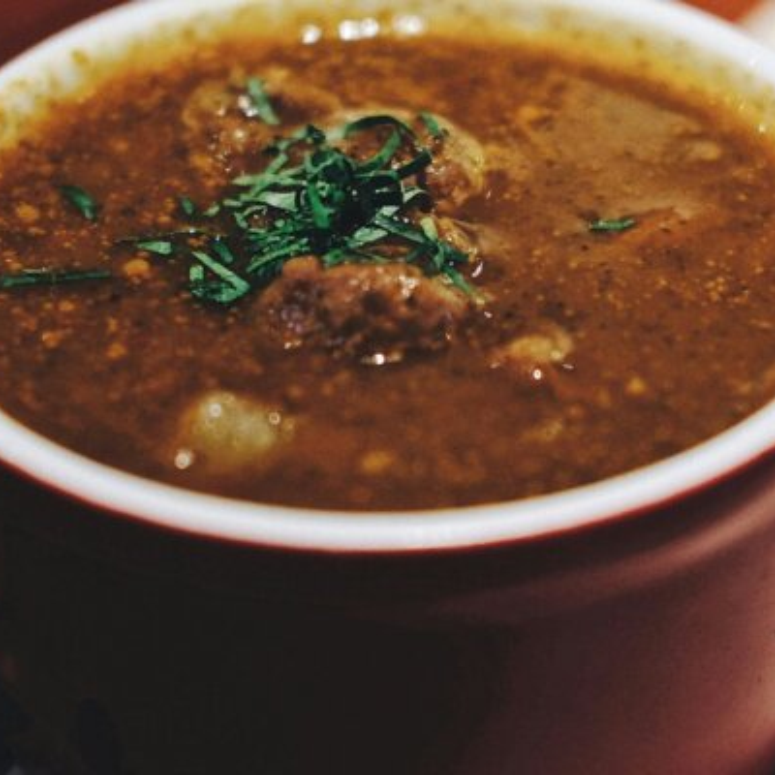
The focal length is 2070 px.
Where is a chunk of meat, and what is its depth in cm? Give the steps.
Pixel: (361, 310)
Opposite edges: (258, 303), (467, 314)
Size in the image = sqrt((467 - 258)^2 + (314 - 303)^2) = 209 px
Physical size: about 2.3 cm
Depth = focal length * physical size / size in the image = 2070 * 2.3 / 209 = 22.8 cm
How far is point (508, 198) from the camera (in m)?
0.25
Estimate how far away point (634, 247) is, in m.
0.24
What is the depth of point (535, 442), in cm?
21.6
